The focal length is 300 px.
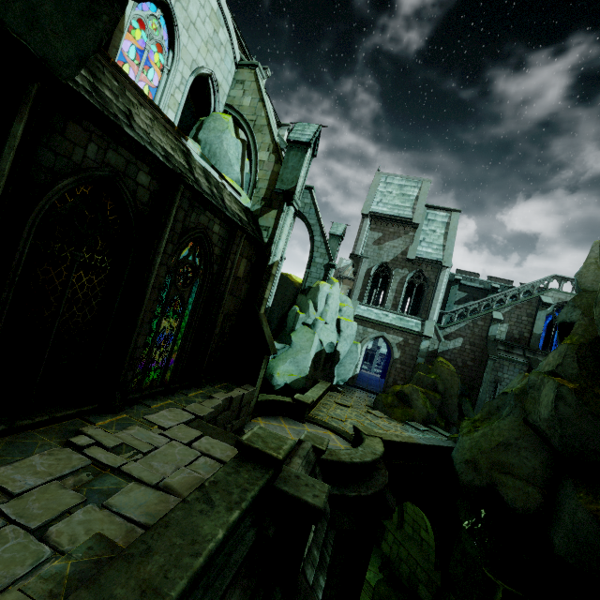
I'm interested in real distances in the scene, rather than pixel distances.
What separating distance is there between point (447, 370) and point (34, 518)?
24.5m

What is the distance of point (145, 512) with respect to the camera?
14.0 feet

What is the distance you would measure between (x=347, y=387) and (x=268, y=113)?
20851 mm

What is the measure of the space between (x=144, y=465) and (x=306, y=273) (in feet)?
65.6

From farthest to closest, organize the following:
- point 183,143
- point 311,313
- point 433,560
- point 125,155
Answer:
1. point 311,313
2. point 433,560
3. point 183,143
4. point 125,155

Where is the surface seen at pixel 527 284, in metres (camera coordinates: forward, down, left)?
(25.67, -1.32, -19.45)

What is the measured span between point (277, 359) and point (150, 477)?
16298 millimetres

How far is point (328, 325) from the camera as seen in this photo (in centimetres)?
2328

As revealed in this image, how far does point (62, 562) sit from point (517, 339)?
3072 centimetres

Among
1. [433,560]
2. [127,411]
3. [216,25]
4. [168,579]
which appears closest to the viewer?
[168,579]

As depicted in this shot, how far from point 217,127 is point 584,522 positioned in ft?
60.3

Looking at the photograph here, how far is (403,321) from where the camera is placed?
2681 cm

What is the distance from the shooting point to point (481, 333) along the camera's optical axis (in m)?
26.3

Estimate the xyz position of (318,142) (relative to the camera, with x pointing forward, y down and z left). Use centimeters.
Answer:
(1331, -701, -81)

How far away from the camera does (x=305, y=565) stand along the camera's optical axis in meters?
6.31

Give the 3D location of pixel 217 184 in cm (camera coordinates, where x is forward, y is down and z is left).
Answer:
(1023, -395, 280)

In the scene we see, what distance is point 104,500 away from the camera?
4.35 m

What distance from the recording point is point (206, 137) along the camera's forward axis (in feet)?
42.6

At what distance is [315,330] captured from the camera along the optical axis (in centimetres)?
2198

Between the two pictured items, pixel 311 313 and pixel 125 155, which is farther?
pixel 311 313

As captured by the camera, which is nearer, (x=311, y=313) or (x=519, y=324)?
(x=311, y=313)

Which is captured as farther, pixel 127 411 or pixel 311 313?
pixel 311 313

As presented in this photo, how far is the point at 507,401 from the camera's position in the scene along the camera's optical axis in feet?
44.6
